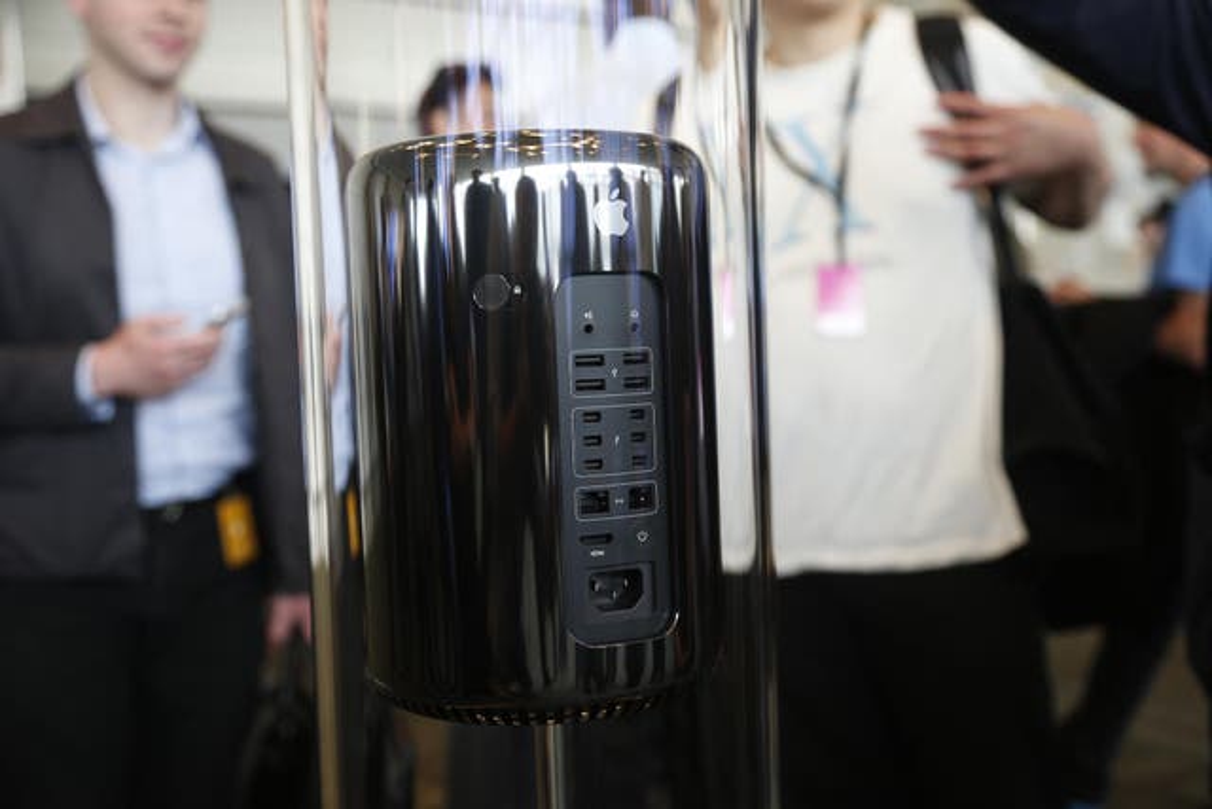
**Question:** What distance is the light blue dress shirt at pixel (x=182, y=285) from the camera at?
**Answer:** Around 8.4 feet.

